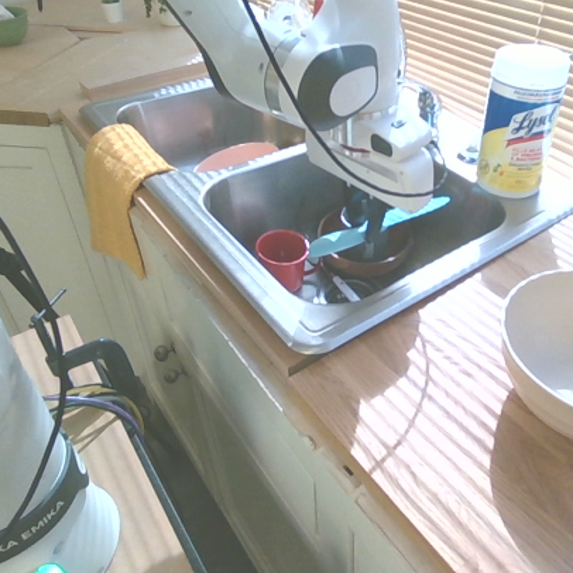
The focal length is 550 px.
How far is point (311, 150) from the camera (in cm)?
76.8
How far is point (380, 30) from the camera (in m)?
0.572
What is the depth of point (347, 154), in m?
0.714
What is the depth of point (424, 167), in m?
0.649
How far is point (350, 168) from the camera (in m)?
0.720
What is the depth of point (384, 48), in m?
0.587
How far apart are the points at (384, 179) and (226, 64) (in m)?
0.228
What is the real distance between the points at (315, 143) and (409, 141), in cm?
17.0
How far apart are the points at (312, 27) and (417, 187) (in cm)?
21.5
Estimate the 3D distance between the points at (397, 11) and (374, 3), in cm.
3.9
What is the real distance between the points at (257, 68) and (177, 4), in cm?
9.3
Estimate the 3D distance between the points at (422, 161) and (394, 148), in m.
0.047
